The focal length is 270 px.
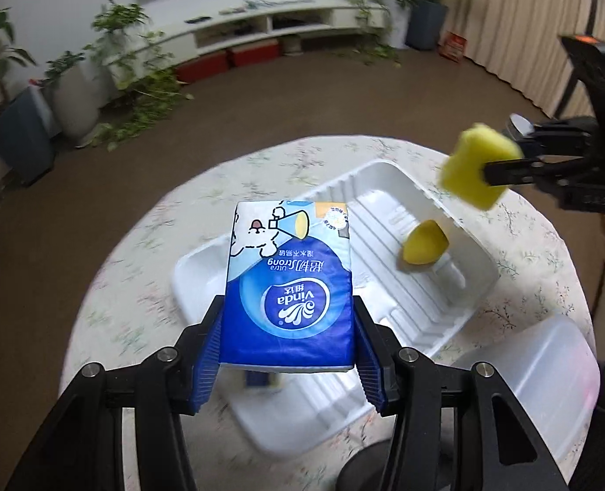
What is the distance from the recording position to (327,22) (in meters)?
1.439

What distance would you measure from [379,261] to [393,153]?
0.582 feet

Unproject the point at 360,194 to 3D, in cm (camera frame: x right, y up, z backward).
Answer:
(6.9, 5.9, -30.8)

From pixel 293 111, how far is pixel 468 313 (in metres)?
1.244

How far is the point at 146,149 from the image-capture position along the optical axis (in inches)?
42.67

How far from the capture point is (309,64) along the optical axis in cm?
153.1

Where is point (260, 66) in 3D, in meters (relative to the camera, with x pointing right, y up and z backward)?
(-0.270, 1.195, -1.509)

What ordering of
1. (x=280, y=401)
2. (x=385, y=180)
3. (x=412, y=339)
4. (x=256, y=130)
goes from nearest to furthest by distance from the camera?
(x=280, y=401) → (x=412, y=339) → (x=385, y=180) → (x=256, y=130)

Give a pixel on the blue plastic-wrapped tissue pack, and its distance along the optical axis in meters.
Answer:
(288, 291), 0.101 meters

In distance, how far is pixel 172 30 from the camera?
1.043 meters

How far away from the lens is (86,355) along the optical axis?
0.655 feet

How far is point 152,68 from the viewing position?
1.063m

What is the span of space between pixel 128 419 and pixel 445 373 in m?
0.260

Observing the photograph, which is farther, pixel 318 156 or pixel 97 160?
pixel 97 160

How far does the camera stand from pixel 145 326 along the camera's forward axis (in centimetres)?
22.4

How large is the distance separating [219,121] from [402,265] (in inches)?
47.36

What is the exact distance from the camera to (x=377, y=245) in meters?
0.275

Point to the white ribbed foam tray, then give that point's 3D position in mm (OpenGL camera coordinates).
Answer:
[380, 199], at (93, 53, -308)

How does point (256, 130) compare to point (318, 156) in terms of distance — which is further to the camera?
point (256, 130)
